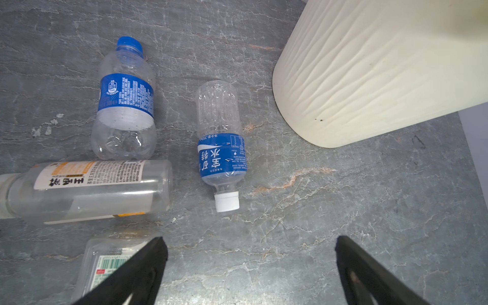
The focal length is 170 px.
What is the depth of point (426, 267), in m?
0.340
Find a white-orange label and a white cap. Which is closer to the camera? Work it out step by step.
White-orange label: pixel (60, 175), depth ≈ 16.1 cm
White cap: pixel (227, 199), depth ≈ 21.2 cm
Depths: 16.1 < 21.2
Closer: white-orange label
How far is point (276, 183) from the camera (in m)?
0.287
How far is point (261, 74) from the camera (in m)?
0.337
